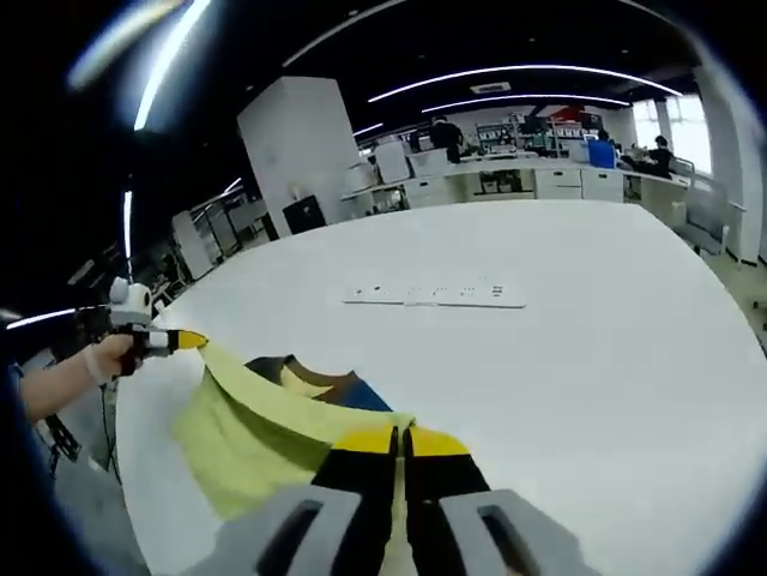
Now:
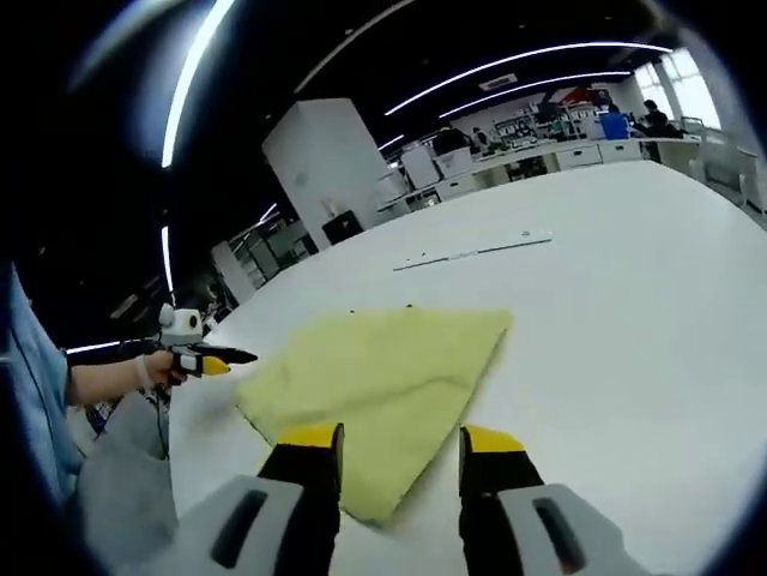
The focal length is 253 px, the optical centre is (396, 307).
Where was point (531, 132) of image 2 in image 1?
[512, 141]
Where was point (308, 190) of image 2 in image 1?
[276, 170]
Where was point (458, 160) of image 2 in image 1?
[432, 160]
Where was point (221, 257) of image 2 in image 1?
[180, 225]
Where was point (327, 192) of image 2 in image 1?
[294, 176]
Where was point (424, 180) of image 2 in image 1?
[394, 175]
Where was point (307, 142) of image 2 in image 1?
[283, 119]
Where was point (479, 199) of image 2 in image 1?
[449, 216]
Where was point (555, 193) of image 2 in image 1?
[533, 231]
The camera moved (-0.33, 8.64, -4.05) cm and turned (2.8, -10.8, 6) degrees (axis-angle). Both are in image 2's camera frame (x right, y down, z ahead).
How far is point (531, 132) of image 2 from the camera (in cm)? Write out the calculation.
In image 1: (512, 141)
Lens distortion: too large to triangulate
Depth by eye ≈ 401.4 cm
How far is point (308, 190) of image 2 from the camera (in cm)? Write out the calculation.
In image 1: (276, 170)
Lens distortion: too large to triangulate
Depth by eye ≈ 278.7 cm
